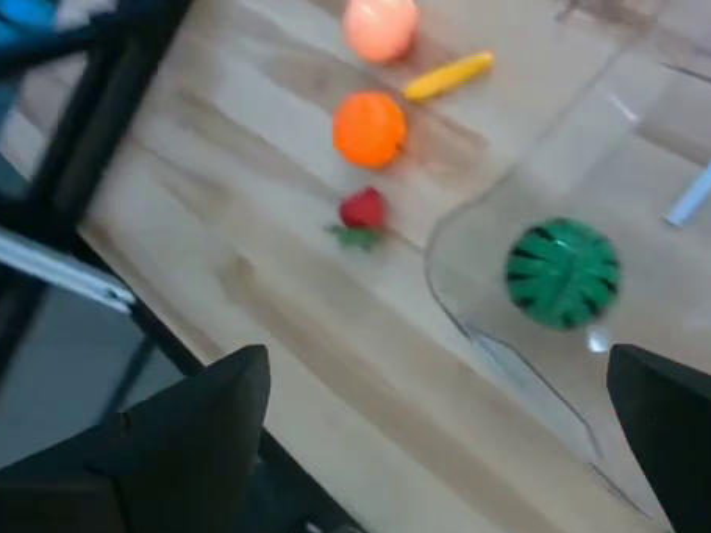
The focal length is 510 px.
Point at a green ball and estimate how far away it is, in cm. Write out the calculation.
Pixel: (561, 266)
Opposite edges: (516, 243), (608, 305)
Size in pixels = sqrt((608 - 516)^2 + (305 - 243)^2) = 111 px
True size ≈ 5.9 cm
Distance from the camera = focal length * true size / size in pixels = 510 * 5.9 / 111 = 27.1 cm
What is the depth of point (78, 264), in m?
0.466
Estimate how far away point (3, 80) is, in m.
0.401
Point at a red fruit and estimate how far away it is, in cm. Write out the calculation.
Pixel: (361, 210)
Opposite edges: (339, 207), (385, 207)
Size in pixels = 385 - 339 = 46 px
True size ≈ 3.2 cm
Distance from the camera = focal length * true size / size in pixels = 510 * 3.2 / 46 = 35.5 cm
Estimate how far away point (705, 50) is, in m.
0.294
